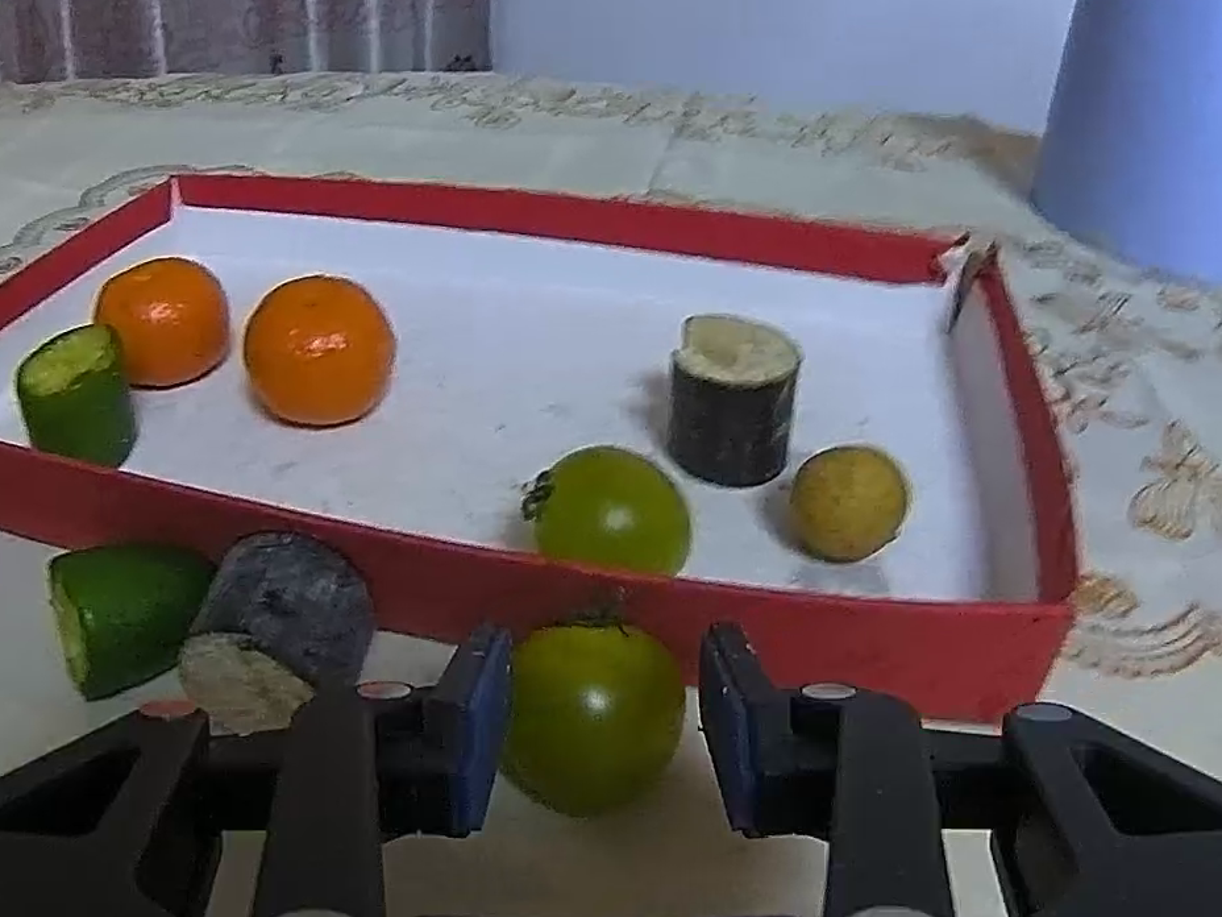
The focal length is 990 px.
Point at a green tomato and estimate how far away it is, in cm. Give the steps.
Location: (602, 505)
Endpoints: (526, 495), (689, 518)
Size in pixels = sqrt((689 - 526)**2 + (518 - 495)**2) = 165 px
Actual size ~ 3.7 cm
Depth = focal length * actual size / size in pixels = 990 * 3.7 / 165 = 22.2 cm
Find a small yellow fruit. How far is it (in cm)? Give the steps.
Location: (851, 498)
Endpoints: (789, 503), (909, 503)
Size in pixels = 909 - 789 = 120 px
Actual size ~ 3.0 cm
Depth = focal length * actual size / size in pixels = 990 * 3.0 / 120 = 24.8 cm
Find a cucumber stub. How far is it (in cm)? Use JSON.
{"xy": [69, 385], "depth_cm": 23.5}
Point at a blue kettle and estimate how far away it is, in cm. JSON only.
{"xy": [1188, 153], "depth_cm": 41.0}
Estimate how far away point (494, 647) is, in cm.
11.8
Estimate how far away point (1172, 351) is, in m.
0.355
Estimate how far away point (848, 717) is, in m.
0.091
